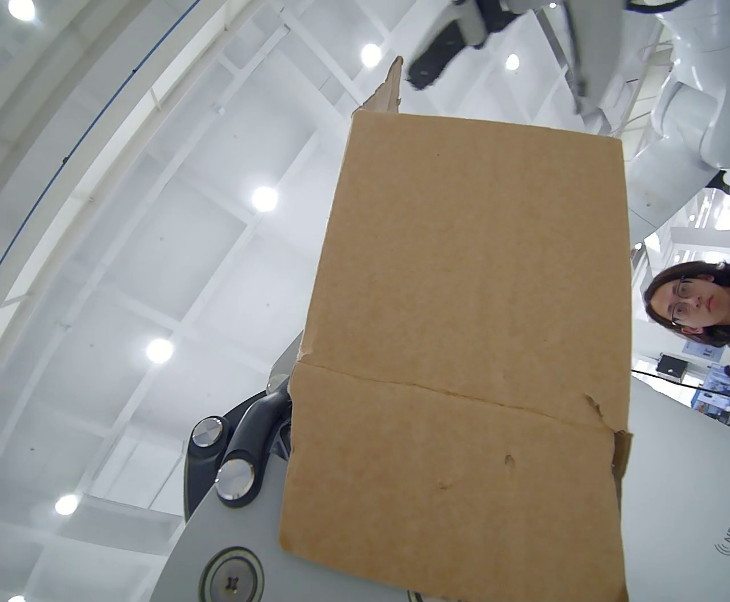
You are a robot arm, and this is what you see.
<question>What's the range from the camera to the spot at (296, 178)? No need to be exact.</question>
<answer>3.5 m.</answer>
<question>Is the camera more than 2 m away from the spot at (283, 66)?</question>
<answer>Yes.</answer>
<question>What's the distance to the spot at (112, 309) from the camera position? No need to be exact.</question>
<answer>3.3 m.</answer>
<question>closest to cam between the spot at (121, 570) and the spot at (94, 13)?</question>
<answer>The spot at (94, 13).</answer>
